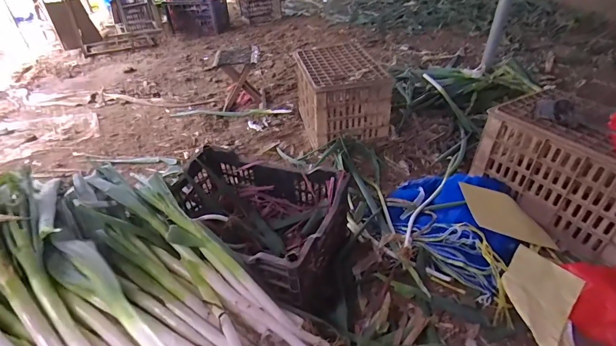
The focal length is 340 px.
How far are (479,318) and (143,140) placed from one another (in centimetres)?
155.1

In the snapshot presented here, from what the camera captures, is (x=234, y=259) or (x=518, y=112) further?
(x=518, y=112)

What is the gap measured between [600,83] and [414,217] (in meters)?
1.81

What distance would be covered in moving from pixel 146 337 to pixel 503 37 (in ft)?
9.13

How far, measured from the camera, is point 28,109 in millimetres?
2014

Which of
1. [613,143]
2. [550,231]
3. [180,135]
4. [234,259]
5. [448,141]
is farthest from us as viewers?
[180,135]

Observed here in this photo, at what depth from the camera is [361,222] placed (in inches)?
43.57

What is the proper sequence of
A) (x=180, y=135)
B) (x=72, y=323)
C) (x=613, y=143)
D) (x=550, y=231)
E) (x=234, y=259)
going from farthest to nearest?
(x=180, y=135) → (x=550, y=231) → (x=613, y=143) → (x=234, y=259) → (x=72, y=323)

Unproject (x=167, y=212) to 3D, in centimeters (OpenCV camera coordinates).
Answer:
(-32.7, 9.3, 79.3)

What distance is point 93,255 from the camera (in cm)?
61.1

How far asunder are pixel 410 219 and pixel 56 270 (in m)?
0.91

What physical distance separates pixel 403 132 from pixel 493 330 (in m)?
0.90

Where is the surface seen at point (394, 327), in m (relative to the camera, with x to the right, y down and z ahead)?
(0.205, 0.369, 0.810)

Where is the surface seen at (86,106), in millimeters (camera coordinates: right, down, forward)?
(-1298, -388, 1997)

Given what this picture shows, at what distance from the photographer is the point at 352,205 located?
119.2cm

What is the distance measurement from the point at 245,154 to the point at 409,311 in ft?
3.17

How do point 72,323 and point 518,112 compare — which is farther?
point 518,112

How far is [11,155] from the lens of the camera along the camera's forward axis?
1.61m

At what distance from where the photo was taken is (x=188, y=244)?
0.74 metres

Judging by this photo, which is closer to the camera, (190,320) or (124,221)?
(190,320)

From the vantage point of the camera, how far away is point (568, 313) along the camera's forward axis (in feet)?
2.62

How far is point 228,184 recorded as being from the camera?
3.508ft

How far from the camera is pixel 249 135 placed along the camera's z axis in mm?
1622
